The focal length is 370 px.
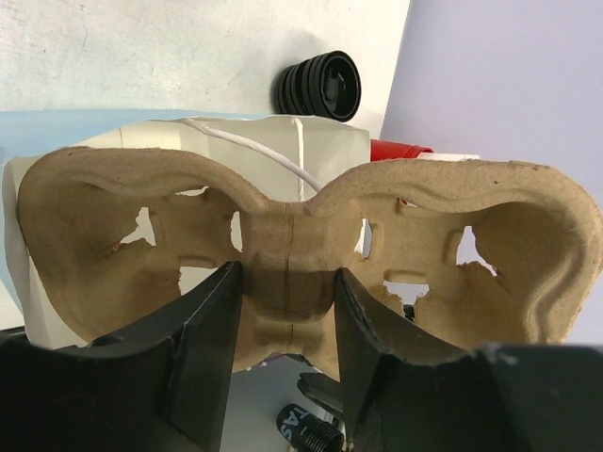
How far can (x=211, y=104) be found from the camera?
0.463 metres

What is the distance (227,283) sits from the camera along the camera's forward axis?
0.118 metres

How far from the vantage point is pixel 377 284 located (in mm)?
170

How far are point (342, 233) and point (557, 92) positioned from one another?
2.221ft

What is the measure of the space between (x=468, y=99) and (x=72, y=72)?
0.662 meters

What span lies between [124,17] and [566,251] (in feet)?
1.377

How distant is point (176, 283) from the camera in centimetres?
18.0

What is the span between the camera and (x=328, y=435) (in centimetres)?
72.9

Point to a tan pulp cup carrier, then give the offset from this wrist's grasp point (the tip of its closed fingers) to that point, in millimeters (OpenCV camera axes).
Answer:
[301, 235], offset (6, -15, -15)

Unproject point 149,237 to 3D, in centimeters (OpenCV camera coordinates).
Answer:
(-7.4, 0.4, 18.2)

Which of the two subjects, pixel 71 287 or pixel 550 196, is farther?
pixel 71 287

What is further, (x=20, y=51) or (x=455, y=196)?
(x=20, y=51)

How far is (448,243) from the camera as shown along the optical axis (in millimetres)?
162

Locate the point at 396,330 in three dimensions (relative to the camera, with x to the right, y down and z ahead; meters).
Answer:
(0.022, 0.022, 0.083)

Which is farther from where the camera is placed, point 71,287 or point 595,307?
point 595,307

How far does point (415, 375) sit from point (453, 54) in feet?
2.712

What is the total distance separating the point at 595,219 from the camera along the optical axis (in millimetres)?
114

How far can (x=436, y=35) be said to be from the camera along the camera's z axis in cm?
74.6
